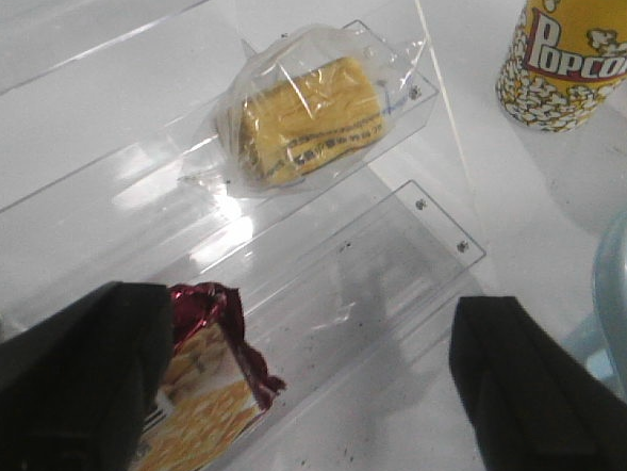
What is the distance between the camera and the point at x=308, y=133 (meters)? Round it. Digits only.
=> 0.25
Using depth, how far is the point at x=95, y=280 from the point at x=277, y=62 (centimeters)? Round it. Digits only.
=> 23
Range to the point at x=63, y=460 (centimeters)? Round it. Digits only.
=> 7
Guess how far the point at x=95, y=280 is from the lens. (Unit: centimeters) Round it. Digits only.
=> 38
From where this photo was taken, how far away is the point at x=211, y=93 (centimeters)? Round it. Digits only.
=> 47
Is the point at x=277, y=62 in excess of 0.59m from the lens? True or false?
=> false
